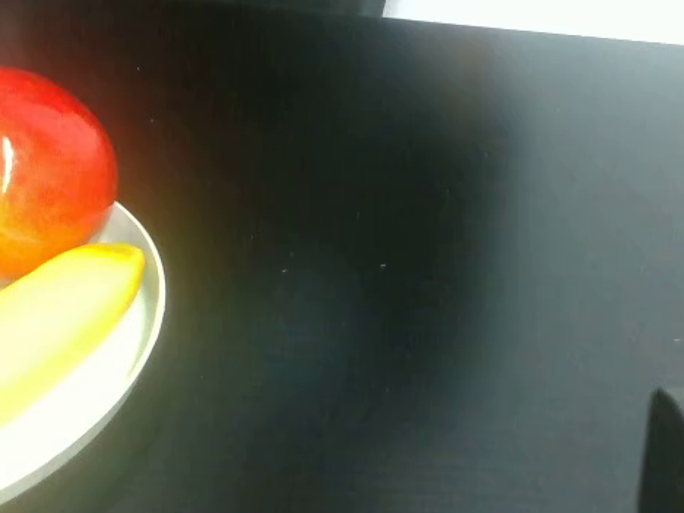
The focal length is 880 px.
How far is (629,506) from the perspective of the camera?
318 millimetres

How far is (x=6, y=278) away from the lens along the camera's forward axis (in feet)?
1.20

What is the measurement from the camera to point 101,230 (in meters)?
0.39

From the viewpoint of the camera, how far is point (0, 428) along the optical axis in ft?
1.07

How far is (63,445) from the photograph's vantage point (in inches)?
12.69

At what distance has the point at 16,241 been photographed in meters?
0.35

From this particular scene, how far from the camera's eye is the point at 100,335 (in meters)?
0.35

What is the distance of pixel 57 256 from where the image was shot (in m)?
0.37

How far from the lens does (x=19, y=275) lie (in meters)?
0.37
